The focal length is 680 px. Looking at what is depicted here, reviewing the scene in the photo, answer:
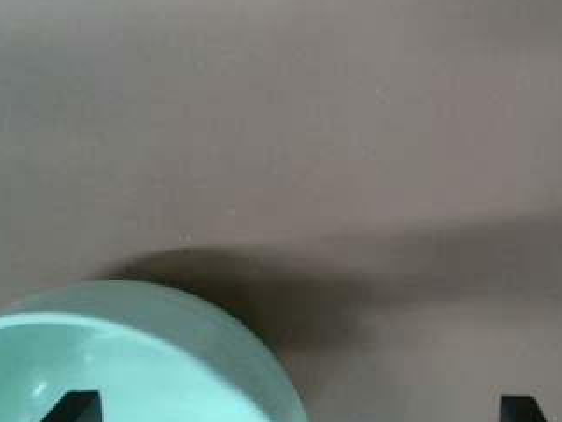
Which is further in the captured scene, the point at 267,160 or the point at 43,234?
the point at 43,234

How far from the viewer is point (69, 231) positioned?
9.97 inches

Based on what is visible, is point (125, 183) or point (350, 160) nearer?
point (350, 160)

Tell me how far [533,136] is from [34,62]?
0.16 m

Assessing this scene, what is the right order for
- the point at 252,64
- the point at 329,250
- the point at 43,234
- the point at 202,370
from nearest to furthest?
the point at 202,370 → the point at 252,64 → the point at 329,250 → the point at 43,234

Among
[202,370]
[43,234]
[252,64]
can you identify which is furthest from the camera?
[43,234]

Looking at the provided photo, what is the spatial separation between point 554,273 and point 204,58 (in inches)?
5.20

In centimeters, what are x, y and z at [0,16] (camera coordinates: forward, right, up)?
(22.2, -8.9, 6.2)

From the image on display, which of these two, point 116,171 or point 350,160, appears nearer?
point 350,160

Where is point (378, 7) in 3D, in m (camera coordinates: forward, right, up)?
(0.194, 0.029, 0.059)

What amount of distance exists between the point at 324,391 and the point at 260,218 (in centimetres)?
7.3

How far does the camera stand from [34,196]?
0.821 feet

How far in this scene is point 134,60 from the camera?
21.9 centimetres

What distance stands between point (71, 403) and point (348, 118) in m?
0.11

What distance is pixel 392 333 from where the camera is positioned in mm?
241

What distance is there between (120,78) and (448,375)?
0.500 ft

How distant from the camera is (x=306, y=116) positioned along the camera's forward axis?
213 millimetres

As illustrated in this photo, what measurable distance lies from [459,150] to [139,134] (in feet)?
0.34

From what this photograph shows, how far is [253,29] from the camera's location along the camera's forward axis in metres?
0.20

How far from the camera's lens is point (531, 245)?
21.4cm

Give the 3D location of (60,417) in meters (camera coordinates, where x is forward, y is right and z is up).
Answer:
(0.143, -0.043, -0.041)

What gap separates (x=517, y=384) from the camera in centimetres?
23.8

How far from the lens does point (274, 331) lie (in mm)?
252
